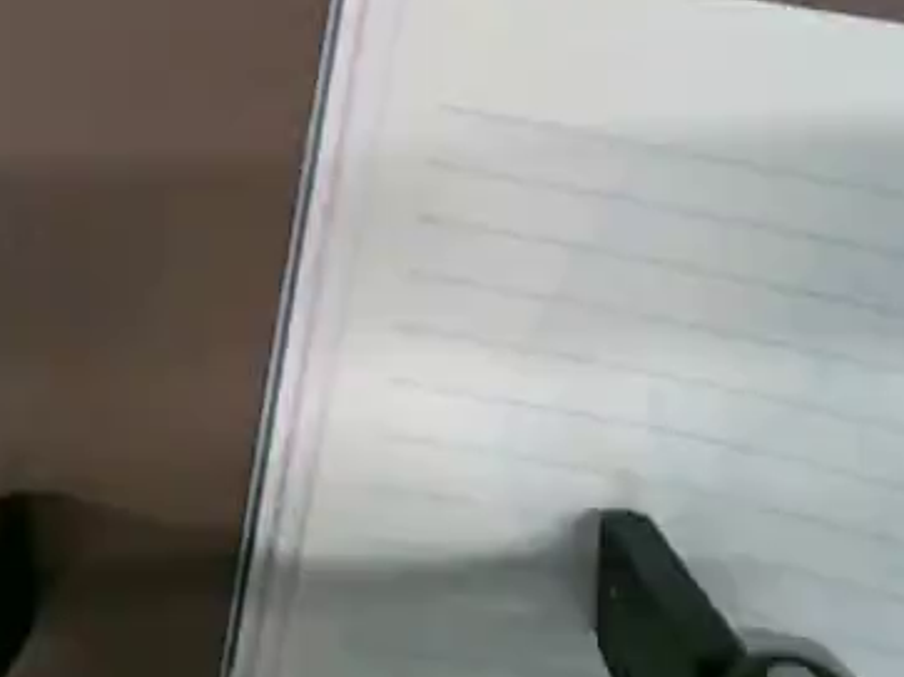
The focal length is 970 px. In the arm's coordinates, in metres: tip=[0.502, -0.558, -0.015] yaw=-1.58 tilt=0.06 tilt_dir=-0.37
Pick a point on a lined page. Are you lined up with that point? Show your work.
Lined page: at (768, 265)
Going straight down, the gripper lands at: (321, 516)
Gap right in the picture ≈ 0.064 m
Gap up in the picture ≈ 0.044 m
Picture right, in the arm's axes = (cos(yaw), sin(yaw)) = (cos(-1.58), sin(-1.58)) = (-0.009, -1.000)
Picture up, in the arm's axes = (-sin(yaw), cos(yaw)) = (1.000, -0.009)
Move = gap right × picture right + gap up × picture up = 0.064 × (-0.009, -1.000) + 0.044 × (1.000, -0.009) = (0.043, -0.064) m
Target = tip + move = (0.502, -0.558) + (0.043, -0.064) = (0.545, -0.622) m
Distance to move = √(0.043² + (-0.064)²) = 0.077 m
Lined up (within 0.02 m)? 0.077 ≥ 0.02, so no
